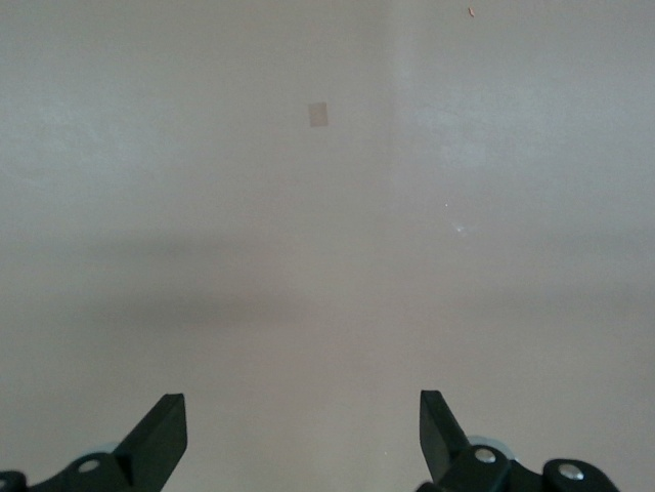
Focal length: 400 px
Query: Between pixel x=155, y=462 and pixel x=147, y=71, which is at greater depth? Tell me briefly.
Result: Of pixel x=155, y=462 and pixel x=147, y=71, the more distant from the viewpoint is pixel x=147, y=71.
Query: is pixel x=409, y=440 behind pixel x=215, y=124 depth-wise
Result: yes
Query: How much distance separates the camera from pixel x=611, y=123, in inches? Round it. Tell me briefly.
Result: The distance between the lens and pixel x=611, y=123 is 21 inches.
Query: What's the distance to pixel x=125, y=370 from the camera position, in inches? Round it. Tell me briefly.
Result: From where the picture was taken, pixel x=125, y=370 is about 23 inches away.
